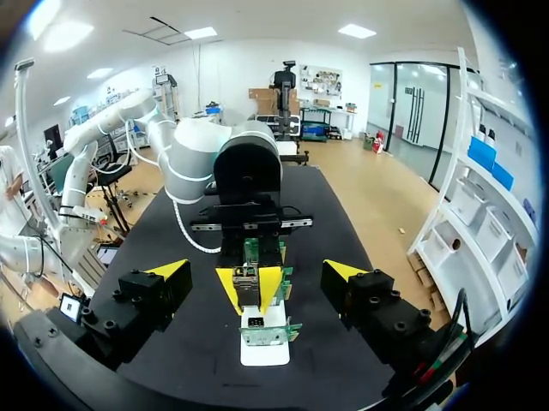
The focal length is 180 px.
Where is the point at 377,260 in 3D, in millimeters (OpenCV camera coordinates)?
(901, 487, 1168)

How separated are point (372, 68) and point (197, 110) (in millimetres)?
4297

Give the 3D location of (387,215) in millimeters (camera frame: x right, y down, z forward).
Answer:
(1326, 171, 1603)

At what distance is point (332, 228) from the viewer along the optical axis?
1.572ft

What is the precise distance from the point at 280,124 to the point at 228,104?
168.5 cm

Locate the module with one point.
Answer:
[247,295]

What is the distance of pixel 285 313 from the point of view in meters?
0.284

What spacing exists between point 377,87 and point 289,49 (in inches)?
88.11

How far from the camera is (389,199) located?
1.848m

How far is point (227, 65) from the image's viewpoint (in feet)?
9.467

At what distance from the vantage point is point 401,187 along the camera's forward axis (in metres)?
2.058

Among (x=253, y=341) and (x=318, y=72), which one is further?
(x=318, y=72)

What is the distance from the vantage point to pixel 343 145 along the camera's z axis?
3.467 meters

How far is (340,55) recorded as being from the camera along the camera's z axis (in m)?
2.808

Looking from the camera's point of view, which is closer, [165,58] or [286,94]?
[286,94]

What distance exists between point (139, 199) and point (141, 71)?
332.4cm

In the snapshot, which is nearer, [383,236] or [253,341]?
[253,341]

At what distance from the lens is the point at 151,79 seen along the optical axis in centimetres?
289.1
